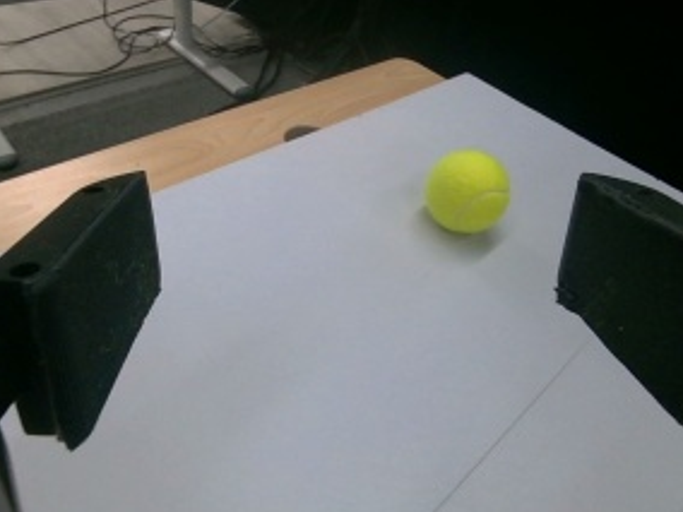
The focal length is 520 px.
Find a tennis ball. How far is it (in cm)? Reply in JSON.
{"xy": [467, 181], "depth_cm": 39.1}
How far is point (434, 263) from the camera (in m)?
0.40
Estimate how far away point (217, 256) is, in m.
0.37
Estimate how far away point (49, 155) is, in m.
1.48
